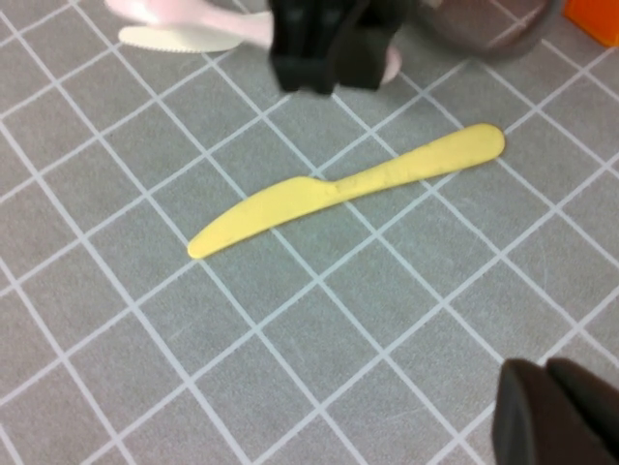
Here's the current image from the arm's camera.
[INFO] foreground pick, the yellow knife at (x=347, y=189) vs the surface at (x=318, y=449): surface at (x=318, y=449)
[INFO] camera-to-surface at (x=453, y=65) distance (centimetres): 34.7
[INFO] camera depth of the surface at (x=52, y=219) (centimetres): 31.8
